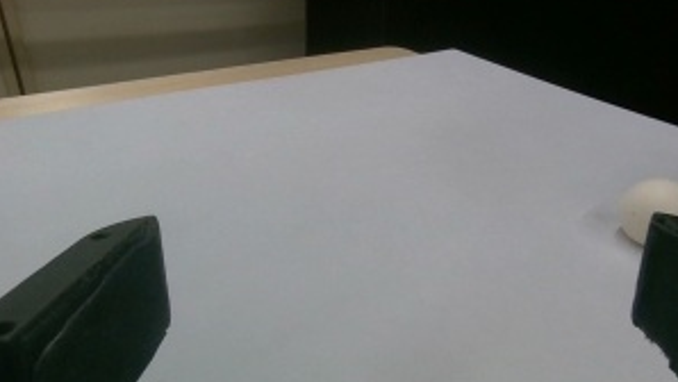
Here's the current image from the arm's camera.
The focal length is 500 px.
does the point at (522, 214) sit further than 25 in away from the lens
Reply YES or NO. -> NO.
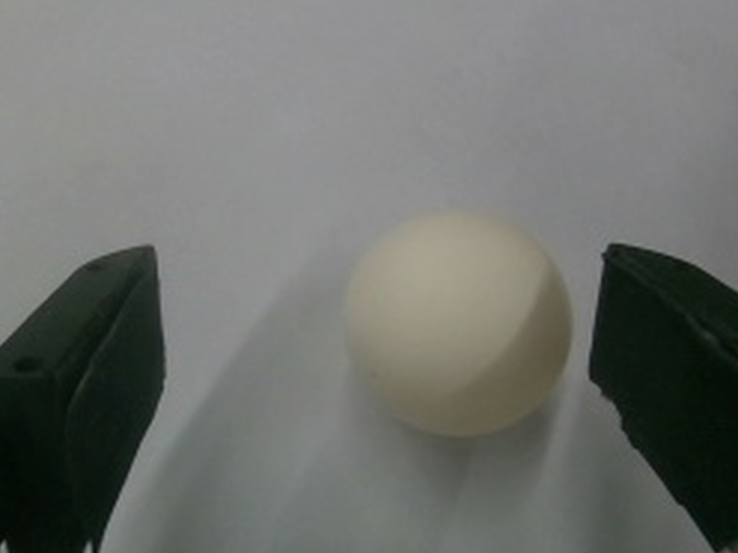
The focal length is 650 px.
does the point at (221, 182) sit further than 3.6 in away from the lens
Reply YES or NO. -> YES.
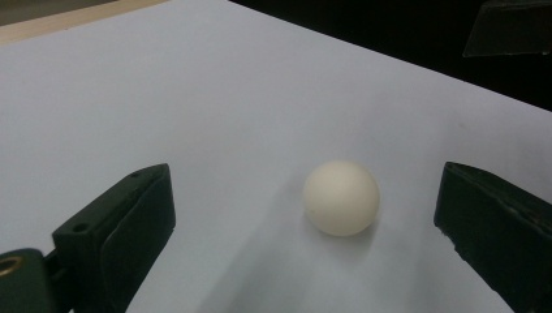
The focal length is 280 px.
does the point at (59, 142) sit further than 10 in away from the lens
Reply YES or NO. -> NO.
